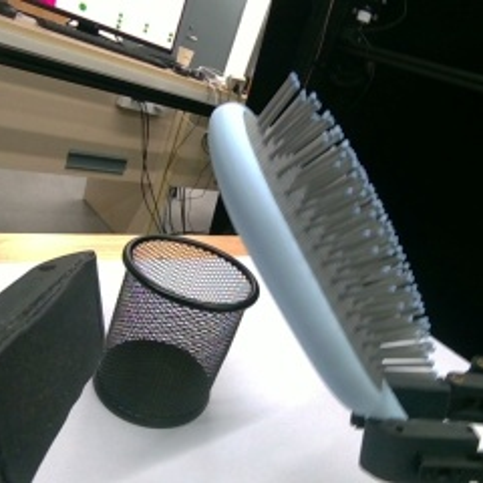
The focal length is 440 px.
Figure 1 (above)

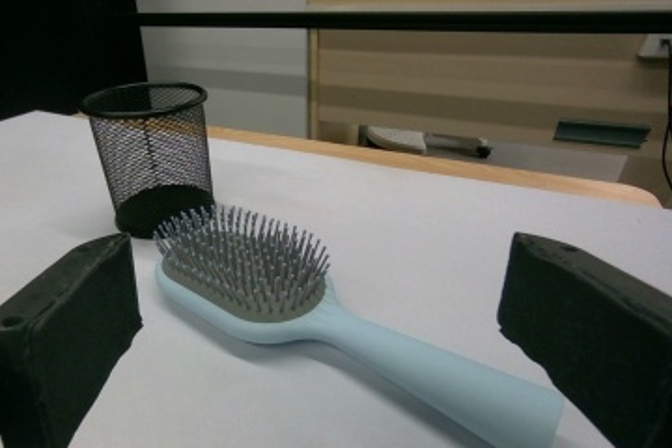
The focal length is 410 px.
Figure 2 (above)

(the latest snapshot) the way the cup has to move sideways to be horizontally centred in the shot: right.
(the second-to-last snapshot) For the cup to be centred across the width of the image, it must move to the right.
